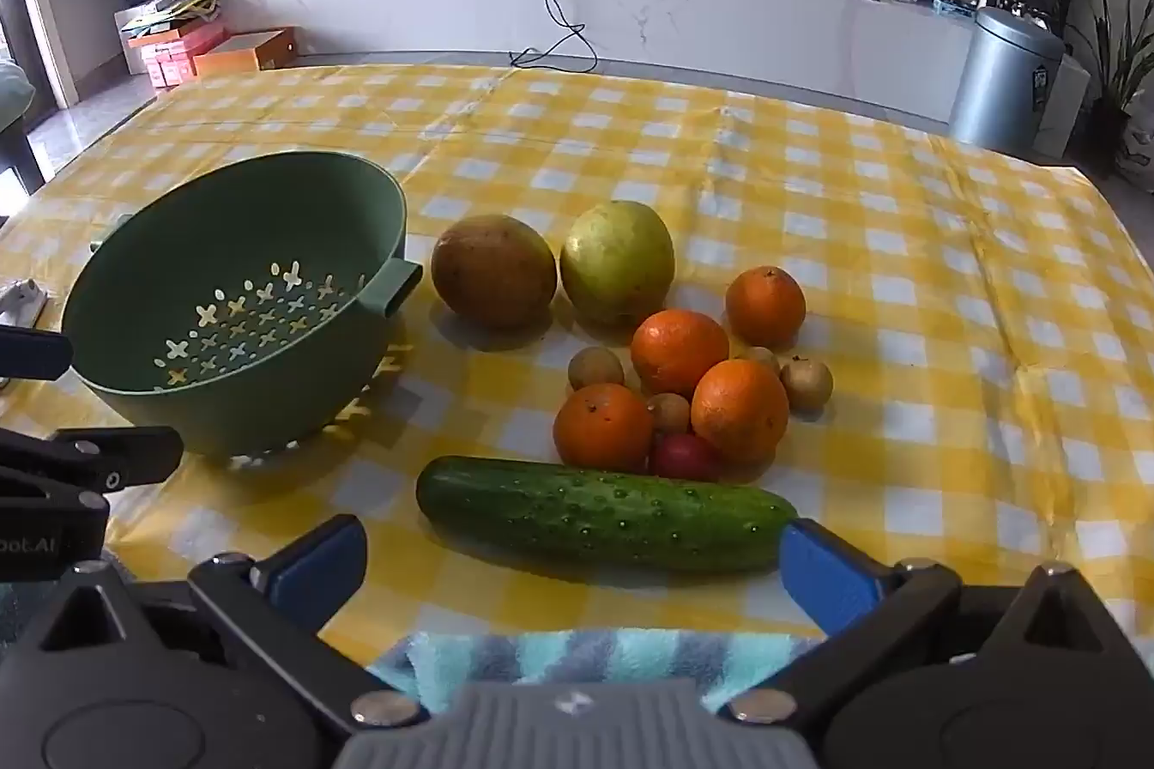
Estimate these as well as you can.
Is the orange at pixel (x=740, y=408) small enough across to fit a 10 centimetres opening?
yes
